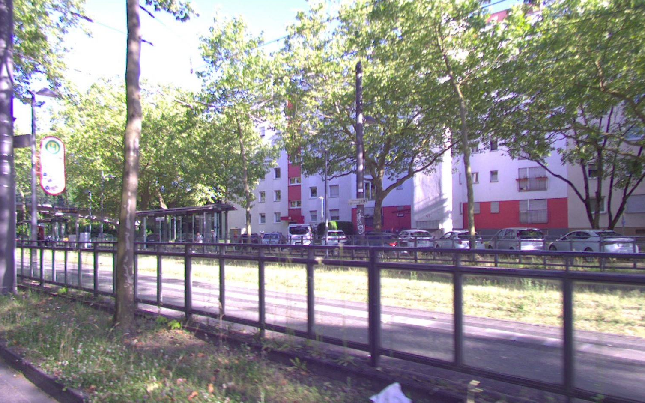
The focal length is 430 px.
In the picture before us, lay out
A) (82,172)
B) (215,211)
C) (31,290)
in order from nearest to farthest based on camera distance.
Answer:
(31,290), (215,211), (82,172)

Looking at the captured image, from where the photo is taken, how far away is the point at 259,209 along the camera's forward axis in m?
55.5

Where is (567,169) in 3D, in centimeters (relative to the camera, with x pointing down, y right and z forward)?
(-256, 2040, 3584)

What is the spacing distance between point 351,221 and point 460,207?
12.2 m

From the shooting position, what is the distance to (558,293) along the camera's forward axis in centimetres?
916

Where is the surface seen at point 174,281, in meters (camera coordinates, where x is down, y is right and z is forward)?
(1.71, -3.24, 9.30)

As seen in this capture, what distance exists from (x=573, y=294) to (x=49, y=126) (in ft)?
138

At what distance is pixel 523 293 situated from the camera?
30.3ft

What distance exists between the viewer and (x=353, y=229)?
4716cm

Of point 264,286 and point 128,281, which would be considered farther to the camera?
point 264,286

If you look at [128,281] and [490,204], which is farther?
[490,204]

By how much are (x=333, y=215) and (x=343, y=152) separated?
20.1 meters

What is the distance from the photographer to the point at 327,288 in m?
10.3

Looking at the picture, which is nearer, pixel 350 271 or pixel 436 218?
pixel 350 271

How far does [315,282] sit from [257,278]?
2253 mm

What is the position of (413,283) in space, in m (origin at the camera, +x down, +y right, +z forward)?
(2.09, 2.39, 11.18)

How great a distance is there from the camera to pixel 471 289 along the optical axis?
979cm

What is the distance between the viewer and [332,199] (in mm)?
48941

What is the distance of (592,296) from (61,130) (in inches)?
1537

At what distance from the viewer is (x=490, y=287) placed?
398 inches

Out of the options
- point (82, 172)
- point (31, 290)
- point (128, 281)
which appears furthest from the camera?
point (82, 172)

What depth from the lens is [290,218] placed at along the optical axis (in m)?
51.3

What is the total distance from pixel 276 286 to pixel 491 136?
19.0 m
